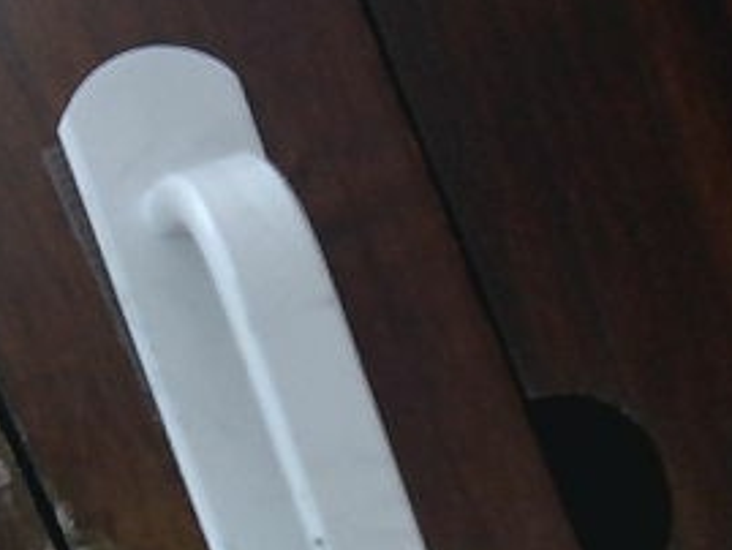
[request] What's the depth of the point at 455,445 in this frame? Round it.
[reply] ~21 cm.
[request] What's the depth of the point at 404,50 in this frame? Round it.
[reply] ~22 cm.
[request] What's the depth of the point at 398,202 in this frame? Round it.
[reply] ~21 cm.
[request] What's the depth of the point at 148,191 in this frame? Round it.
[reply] ~19 cm.
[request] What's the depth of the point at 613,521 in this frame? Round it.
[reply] ~22 cm.
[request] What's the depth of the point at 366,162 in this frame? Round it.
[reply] ~21 cm.
